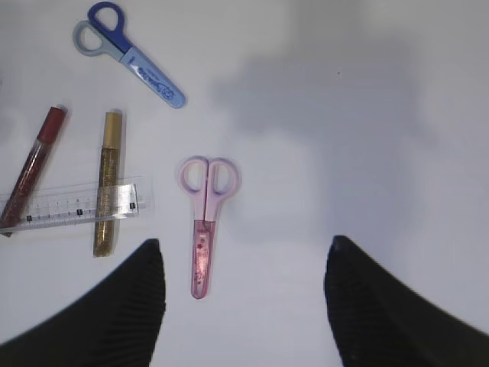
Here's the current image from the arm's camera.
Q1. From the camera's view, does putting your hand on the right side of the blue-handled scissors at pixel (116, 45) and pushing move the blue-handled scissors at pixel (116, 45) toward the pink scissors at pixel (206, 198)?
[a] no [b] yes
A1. [a]

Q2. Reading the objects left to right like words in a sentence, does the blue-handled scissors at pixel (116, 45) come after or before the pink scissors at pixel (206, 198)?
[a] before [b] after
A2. [a]

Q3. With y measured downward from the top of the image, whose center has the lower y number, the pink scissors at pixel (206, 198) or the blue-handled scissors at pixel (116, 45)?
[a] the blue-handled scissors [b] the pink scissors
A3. [a]

